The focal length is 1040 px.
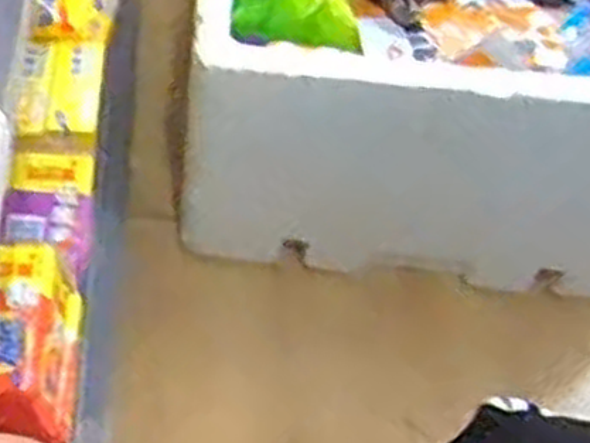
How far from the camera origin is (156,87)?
1.085m

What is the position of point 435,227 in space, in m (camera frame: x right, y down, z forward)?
(0.120, 0.004, 0.964)

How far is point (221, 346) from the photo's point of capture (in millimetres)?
1033

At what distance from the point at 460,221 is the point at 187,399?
322 mm

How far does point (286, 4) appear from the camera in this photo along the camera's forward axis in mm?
867

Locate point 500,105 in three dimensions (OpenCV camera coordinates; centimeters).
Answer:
(14.8, -8.7, 80.7)

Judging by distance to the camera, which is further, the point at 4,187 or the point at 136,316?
the point at 136,316

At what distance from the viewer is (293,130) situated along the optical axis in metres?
0.871

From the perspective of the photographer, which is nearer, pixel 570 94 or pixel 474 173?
pixel 570 94

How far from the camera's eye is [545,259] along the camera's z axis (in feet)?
3.262

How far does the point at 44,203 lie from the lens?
2.538ft

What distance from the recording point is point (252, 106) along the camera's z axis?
84.2 centimetres

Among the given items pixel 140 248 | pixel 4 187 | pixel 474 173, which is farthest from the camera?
pixel 140 248

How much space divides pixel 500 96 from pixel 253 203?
0.255 m

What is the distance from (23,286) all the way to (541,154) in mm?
428

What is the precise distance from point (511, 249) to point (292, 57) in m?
0.293

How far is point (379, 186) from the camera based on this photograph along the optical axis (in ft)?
3.039

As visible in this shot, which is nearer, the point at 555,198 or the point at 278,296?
the point at 555,198

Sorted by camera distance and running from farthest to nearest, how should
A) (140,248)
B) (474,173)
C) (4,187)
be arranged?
(140,248), (474,173), (4,187)

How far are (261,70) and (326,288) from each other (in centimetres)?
28.7

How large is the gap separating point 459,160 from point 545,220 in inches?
4.37

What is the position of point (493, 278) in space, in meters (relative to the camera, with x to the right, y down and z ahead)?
(0.179, 0.051, 1.024)

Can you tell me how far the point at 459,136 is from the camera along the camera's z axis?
854 millimetres
